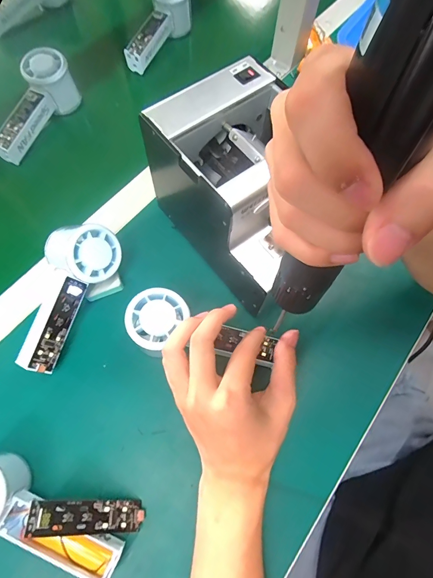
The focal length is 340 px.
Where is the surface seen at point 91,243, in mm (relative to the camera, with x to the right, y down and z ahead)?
(-123, -45, 337)

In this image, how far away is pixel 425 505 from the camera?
13.20 inches

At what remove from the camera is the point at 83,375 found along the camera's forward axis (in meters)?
0.35

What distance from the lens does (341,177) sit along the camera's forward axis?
113 mm

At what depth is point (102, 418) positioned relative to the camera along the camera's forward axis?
0.34 m

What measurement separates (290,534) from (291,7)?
24.71 inches

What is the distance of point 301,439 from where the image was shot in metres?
0.34

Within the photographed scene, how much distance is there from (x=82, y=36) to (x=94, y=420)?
2.231ft

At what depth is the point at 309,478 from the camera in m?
0.33

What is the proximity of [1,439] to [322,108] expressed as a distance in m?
0.39

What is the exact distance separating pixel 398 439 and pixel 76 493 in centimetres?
40.3

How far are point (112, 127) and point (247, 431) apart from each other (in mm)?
486

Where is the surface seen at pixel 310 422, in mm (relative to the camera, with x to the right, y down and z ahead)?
(98, 138, 348)

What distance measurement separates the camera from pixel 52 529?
0.853ft

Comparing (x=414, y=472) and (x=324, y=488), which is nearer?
(x=324, y=488)

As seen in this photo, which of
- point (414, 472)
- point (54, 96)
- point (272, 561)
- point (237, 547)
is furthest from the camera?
point (54, 96)

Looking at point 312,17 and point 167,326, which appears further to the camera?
point 312,17

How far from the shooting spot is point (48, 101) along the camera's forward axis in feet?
1.48

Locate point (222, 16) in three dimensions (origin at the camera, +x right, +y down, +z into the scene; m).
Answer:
(0.024, -0.979, 1.208)

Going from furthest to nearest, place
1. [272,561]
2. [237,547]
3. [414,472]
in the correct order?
[414,472] > [272,561] > [237,547]

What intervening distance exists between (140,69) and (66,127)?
0.14m

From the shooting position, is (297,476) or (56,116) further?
(56,116)

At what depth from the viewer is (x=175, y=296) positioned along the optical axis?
0.32m
